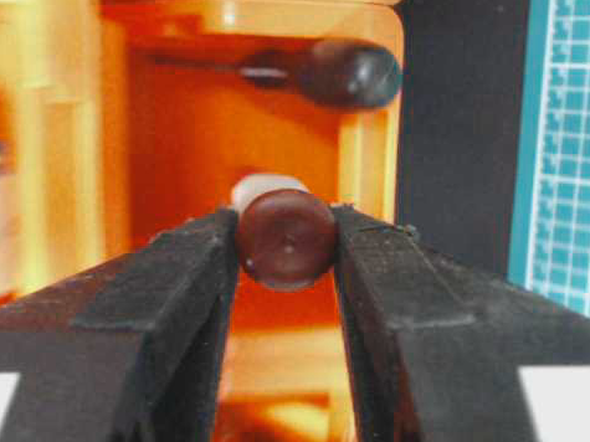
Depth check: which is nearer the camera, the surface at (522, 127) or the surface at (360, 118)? I'd say the surface at (360, 118).
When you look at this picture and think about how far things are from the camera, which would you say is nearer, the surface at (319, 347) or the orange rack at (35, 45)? The orange rack at (35, 45) is closer.
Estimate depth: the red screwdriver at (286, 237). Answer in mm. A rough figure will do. It's about 141 millimetres away.
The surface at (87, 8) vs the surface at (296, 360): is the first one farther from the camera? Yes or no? No
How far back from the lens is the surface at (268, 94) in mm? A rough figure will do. The surface at (268, 94) sits about 301 millimetres away.
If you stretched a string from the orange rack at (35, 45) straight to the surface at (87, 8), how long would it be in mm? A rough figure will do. About 14 millimetres.
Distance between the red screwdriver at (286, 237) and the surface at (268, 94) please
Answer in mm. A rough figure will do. Roughly 168 millimetres.
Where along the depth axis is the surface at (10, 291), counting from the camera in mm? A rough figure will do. Somewhere near 172 millimetres.
